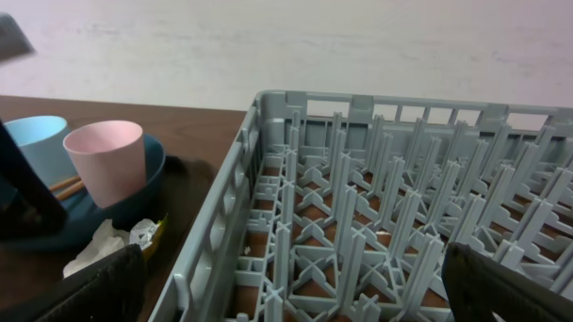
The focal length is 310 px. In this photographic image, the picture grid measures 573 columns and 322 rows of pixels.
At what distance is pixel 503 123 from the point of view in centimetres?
38.2

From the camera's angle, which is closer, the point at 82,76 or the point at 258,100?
the point at 258,100

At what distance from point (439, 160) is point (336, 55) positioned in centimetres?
25.3

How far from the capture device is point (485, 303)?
7.7 cm

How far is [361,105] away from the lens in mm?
413

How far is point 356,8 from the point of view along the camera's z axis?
0.492 meters

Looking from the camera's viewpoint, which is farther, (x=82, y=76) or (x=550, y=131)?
(x=82, y=76)

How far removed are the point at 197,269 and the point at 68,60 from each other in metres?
0.598

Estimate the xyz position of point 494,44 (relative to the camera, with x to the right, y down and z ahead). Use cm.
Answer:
(34.4, -19.2, 49.7)

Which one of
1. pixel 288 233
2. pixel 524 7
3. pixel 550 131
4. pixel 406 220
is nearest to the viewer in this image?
pixel 288 233

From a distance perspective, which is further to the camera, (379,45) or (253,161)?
(379,45)

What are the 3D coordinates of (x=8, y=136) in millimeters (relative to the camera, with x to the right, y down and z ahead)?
(-134, -12, 147)

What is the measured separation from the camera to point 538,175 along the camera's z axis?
397mm

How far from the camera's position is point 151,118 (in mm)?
568

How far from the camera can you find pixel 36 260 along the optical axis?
11.37 inches

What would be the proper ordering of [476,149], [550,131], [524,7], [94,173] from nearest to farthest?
[94,173] < [476,149] < [550,131] < [524,7]

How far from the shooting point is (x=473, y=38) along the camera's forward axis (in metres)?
0.496

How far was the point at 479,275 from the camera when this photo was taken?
78mm

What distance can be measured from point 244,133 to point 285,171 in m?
0.117

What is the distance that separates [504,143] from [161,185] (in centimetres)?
44.8

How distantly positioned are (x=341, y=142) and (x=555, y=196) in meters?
0.223

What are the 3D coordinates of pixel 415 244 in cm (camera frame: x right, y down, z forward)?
(12.9, 8.4, 30.6)

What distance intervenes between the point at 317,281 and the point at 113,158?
22.8 cm
